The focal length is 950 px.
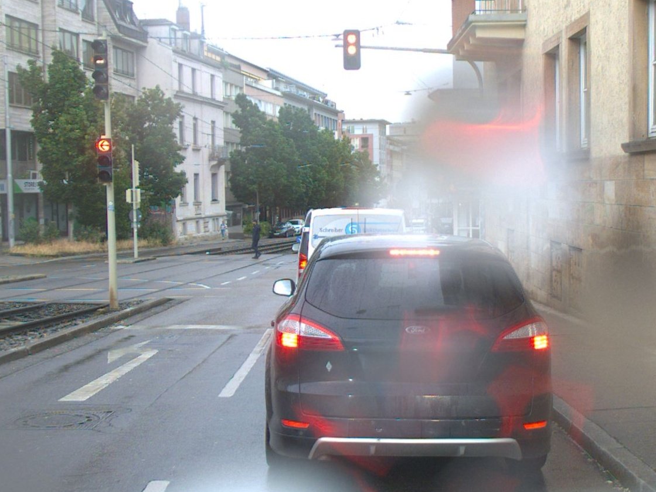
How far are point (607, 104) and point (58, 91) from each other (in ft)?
147

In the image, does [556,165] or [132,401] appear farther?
[556,165]

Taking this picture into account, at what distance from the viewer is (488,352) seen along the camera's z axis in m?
5.19

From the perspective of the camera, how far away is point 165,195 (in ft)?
215

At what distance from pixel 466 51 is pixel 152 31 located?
57.0 metres

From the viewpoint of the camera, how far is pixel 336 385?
207 inches

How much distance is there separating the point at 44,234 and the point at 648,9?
5377 cm

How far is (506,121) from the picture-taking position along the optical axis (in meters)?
22.0

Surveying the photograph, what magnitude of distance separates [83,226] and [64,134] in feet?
23.4

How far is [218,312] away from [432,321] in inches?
509

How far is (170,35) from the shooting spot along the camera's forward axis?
7399 cm

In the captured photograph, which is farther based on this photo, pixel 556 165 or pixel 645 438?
pixel 556 165

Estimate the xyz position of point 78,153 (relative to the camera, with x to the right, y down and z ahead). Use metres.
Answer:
(-13.62, -4.82, 52.39)

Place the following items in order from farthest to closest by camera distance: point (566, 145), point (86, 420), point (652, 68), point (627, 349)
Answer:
1. point (566, 145)
2. point (652, 68)
3. point (627, 349)
4. point (86, 420)

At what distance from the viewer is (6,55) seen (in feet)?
182

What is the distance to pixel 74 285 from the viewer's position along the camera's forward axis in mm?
28541

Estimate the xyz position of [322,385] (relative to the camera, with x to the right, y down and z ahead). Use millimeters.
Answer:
(-29, 734, 5242)

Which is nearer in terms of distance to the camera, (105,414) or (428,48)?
(105,414)

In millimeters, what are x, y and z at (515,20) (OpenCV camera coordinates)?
(3673, -4224, 18357)

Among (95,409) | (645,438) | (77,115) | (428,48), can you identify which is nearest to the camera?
(645,438)

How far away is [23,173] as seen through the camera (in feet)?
192

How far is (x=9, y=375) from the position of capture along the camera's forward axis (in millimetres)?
10532

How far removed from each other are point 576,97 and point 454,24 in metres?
7.61
